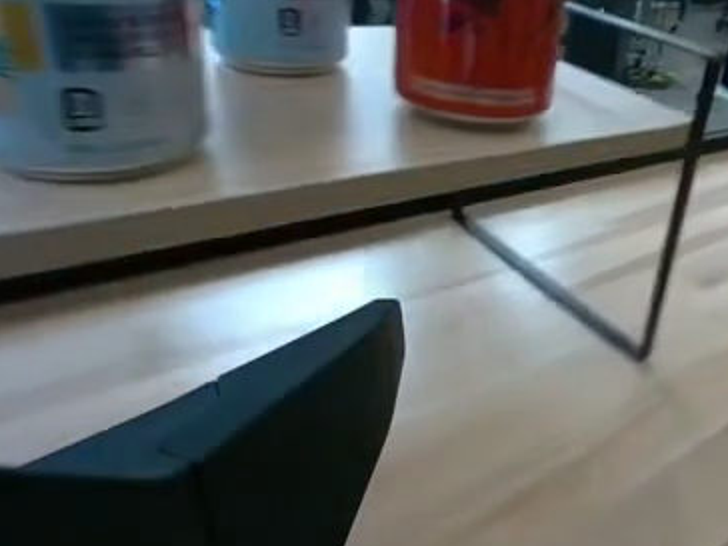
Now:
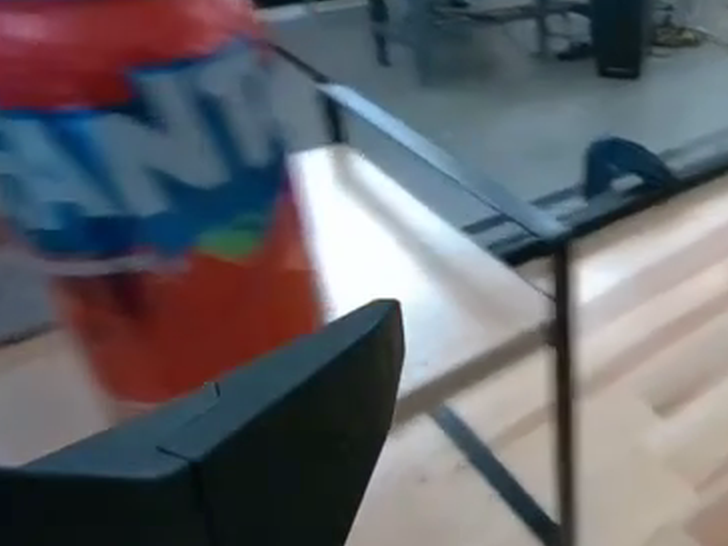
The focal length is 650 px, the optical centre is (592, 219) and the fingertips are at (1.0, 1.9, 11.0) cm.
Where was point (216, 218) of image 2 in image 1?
out of view
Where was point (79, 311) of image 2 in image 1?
[444, 3]
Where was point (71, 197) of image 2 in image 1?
out of view
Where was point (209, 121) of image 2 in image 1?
out of view
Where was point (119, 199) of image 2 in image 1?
out of view
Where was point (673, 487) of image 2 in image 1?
[717, 330]
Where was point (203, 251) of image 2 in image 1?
out of view
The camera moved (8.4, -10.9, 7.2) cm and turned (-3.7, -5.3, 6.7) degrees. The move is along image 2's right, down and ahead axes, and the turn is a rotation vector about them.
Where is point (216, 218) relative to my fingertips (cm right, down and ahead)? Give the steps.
In image 1: out of view, so can't triangulate
Depth ≈ 15.5 cm
Right of the camera = (x - centre x) · depth / focal length = (216 - 592) · 15.5 / 650 = -9.0 cm
Down from the camera = (y - centre y) · depth / focal length = (218 - 219) · 15.5 / 650 = 0.0 cm
Offset = (right, down, depth) - fingertips = (-9.0, 0.0, 15.5) - (1.0, 1.9, 11.0) = (-10.0, -1.9, 4.5) cm
Between the fingers? no
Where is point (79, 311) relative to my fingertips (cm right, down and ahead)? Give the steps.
In image 1: (444, 3)
Lens distortion: small
With the camera's turn undone = (444, 3) rotated by (3.7, 5.3, -6.7) degrees = (477, -25)
Disparity in x = 477 - 79 = 398 px
Pixels from centre = 477 - 592 = -115 px
Depth = (focal length · move right - pixels from centre · move ahead) / disparity = (650 · 8.4 - (-115) · 7.2) / 398 = (5460 - (-828)) / 398 = 6288 / 398 = 15.8 cm
Right of the camera ≈ -12.7 cm
Down from the camera ≈ 2.3 cm
Offset = (right, down, depth) - fingertips = (-12.7, 2.3, 15.8) - (1.0, 1.9, 11.0) = (-13.7, 0.4, 4.8) cm
Between the fingers? no
